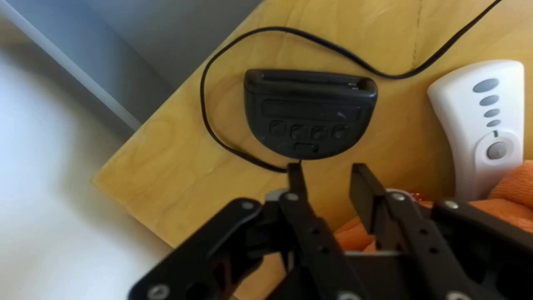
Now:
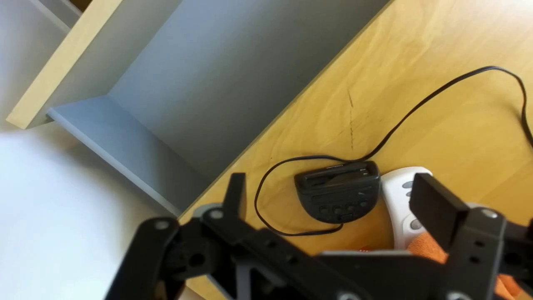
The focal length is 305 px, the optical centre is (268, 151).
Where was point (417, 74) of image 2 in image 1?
out of view
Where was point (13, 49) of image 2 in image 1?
out of view
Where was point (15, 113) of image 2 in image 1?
out of view
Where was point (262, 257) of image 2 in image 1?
on the gripper
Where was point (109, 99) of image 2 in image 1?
out of view
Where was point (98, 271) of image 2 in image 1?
[19, 199]
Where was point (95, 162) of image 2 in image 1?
[42, 67]
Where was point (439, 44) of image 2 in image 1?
out of view
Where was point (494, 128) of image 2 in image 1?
out of view
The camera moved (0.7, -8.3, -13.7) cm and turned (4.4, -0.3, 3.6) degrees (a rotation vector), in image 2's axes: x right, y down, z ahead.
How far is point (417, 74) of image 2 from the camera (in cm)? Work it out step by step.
Match in image 1: out of view, so can't triangulate
Depth by eye ≈ 35.2 cm
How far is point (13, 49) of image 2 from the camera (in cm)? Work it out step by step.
Match in image 1: out of view, so can't triangulate
Depth by eye ≈ 50.0 cm
